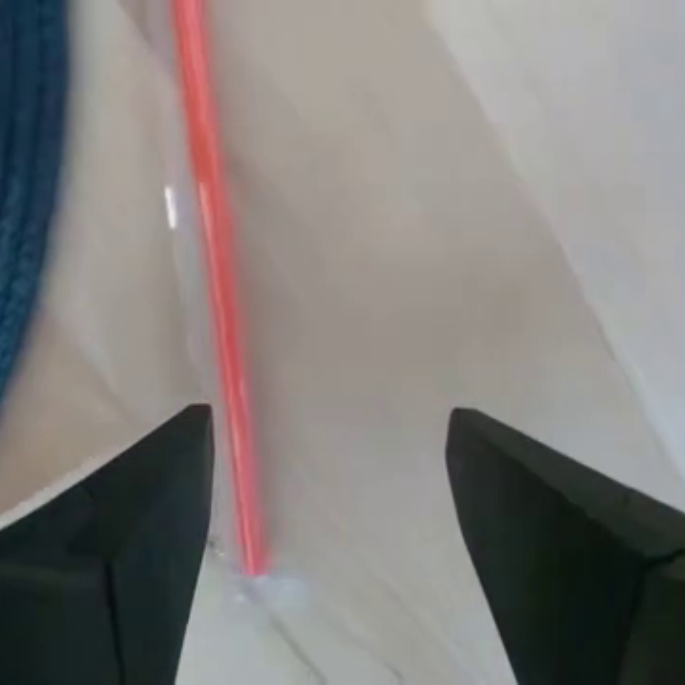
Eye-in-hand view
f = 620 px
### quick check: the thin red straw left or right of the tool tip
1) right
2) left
2

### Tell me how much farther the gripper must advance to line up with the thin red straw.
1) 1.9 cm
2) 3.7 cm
2

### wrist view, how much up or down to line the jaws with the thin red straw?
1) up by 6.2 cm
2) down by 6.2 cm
1

